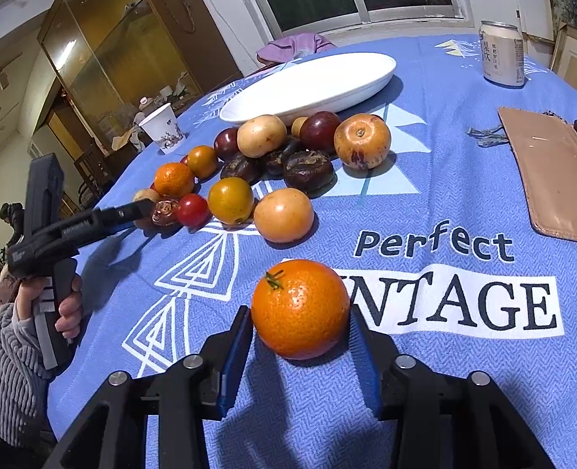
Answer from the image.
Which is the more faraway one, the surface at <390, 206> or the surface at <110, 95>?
The surface at <110, 95>.
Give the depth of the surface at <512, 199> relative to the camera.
Around 12.2 cm.
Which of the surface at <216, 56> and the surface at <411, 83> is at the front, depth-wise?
The surface at <411, 83>.
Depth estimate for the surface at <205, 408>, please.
Around 6.1 cm.
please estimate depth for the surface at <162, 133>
Around 41.9 cm.
